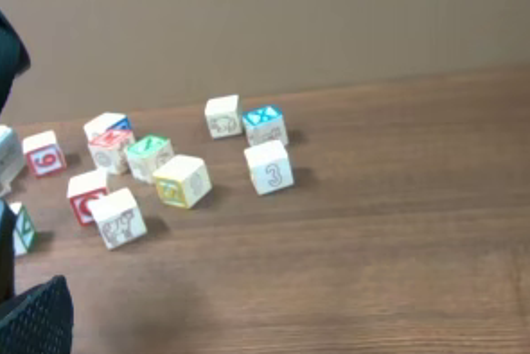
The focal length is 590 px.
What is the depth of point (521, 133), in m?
0.501
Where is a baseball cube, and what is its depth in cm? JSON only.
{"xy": [184, 175], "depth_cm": 46.2}
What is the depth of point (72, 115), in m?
0.676
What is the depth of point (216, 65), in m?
0.644
